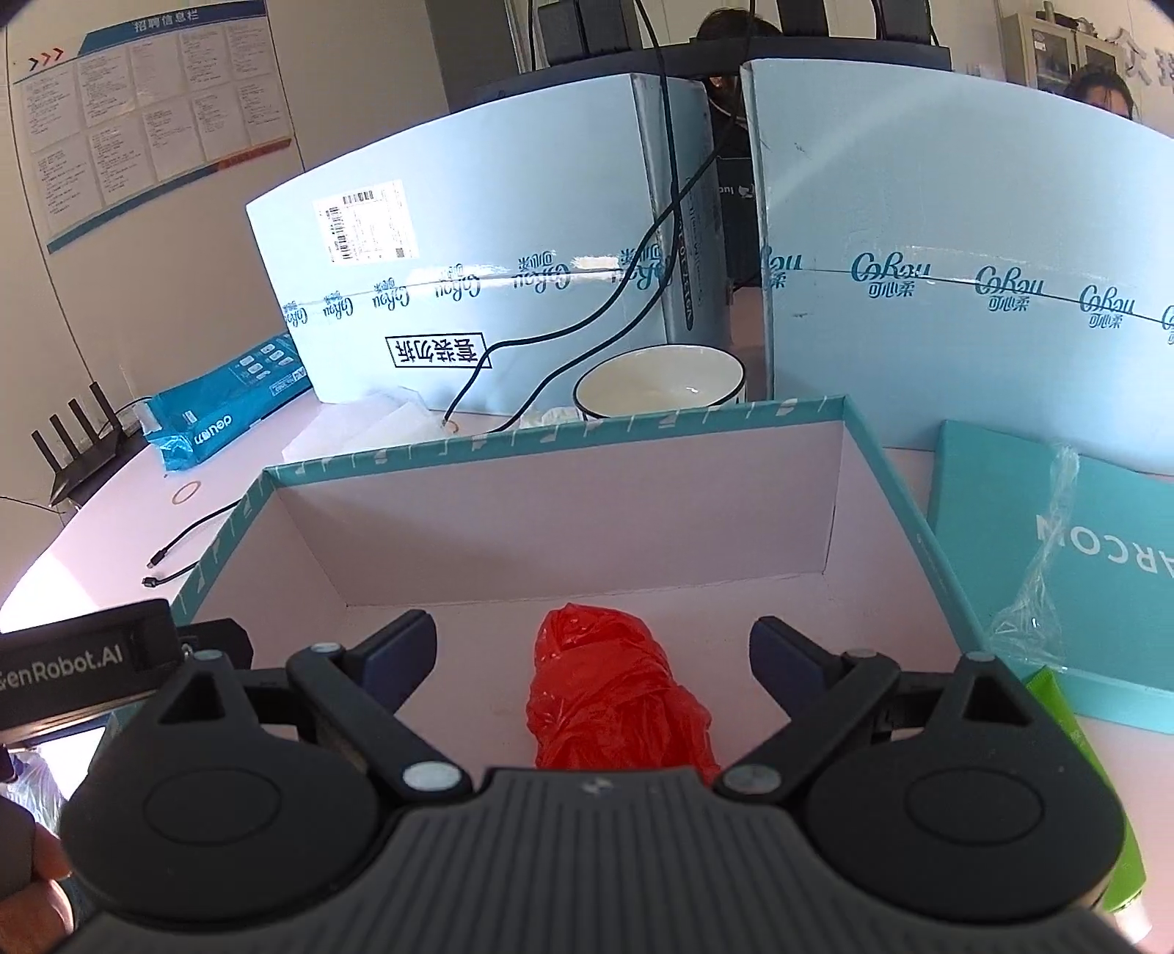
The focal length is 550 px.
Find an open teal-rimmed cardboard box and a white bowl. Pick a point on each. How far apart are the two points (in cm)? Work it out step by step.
Open teal-rimmed cardboard box: pixel (514, 441), depth: about 24.4 cm
White bowl: pixel (661, 386), depth: about 37.3 cm
Gap in the image plane: about 9.6 cm
Depth gap = 37.3 - 24.4 = 12.9 cm
Distance = sqrt(gap in the image plane^2 + depth gap^2) = sqrt(9.6^2 + 12.9^2) = 16.1 cm
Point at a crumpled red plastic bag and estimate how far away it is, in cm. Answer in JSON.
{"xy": [617, 690], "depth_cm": 19.5}
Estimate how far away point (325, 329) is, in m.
0.530
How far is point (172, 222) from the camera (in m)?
1.290
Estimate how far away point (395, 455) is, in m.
0.251
